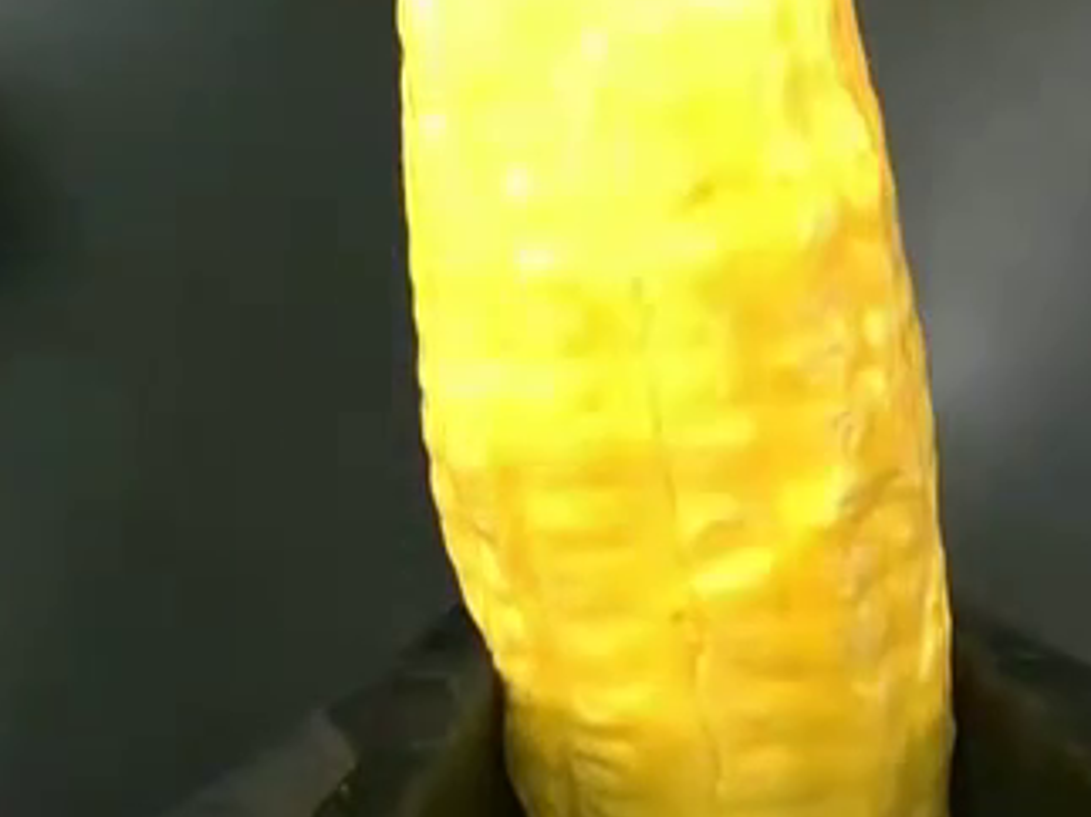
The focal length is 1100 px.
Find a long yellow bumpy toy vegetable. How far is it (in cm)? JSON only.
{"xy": [670, 339], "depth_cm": 7.1}
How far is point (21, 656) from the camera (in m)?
0.244
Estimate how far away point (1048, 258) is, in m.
0.220
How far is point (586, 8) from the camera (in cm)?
6.8
